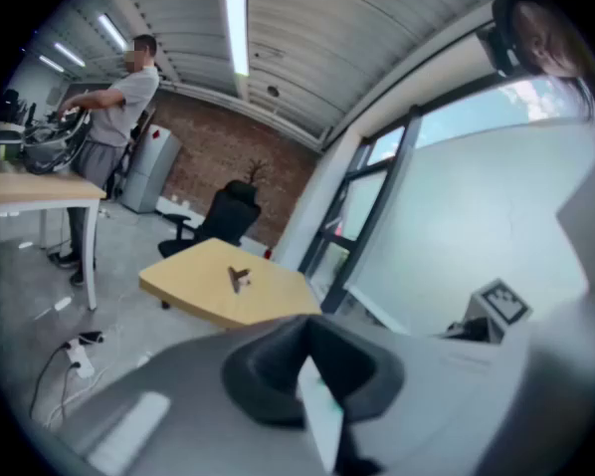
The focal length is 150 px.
Tell me the distance from the viewpoint to pixel 415,169. Reply in plain English. -> Pixel 415,169 lies at roughly 0.92 m from the camera.
By what amount is pixel 380,250 deeper than the small dark clip at 238,277? Reply in plain English. -> With the small dark clip at 238,277 set to zero depth, pixel 380,250 sits at 0.45 m.
What distance is there between the small dark clip at 238,277 and pixel 202,186? Reply in plain English. -> The small dark clip at 238,277 and pixel 202,186 are 2.96 m apart.
